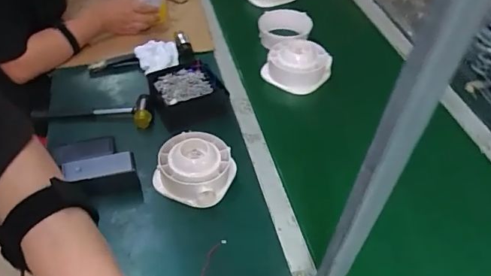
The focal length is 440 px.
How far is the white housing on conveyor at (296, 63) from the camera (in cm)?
99.7
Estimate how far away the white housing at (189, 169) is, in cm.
80.3
